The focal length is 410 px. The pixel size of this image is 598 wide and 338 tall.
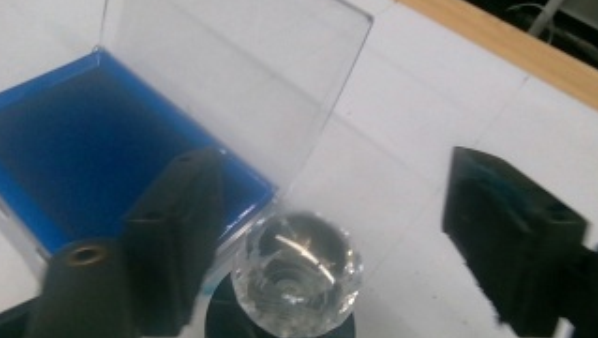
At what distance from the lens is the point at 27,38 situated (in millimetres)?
244

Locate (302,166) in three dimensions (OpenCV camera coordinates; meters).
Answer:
(0.002, -0.002, 0.213)

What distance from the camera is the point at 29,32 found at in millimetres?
247

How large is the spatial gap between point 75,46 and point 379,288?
22.3cm

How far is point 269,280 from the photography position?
0.335 feet

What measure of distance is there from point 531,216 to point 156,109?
177 millimetres

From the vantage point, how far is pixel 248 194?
18.0 cm

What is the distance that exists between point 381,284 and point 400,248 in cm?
2.2

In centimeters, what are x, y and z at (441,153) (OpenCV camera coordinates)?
(8.3, -0.9, 23.6)

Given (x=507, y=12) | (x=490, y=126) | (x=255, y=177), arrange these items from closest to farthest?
(x=255, y=177) → (x=490, y=126) → (x=507, y=12)

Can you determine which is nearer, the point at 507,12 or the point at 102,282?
the point at 102,282

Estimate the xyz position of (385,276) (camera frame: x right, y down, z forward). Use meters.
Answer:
(0.039, 0.048, 0.182)

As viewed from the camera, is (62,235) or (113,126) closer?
(62,235)

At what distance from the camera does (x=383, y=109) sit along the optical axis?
25.2 cm

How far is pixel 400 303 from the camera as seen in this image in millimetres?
175

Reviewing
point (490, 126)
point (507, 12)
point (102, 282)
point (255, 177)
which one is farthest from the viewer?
point (507, 12)

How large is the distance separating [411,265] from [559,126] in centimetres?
16.2

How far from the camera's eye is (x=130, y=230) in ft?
0.228

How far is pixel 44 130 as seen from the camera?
0.612ft

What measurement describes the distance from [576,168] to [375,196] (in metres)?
0.135

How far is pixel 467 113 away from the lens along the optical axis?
0.862 feet

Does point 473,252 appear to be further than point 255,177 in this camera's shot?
No

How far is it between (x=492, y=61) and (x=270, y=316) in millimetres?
281
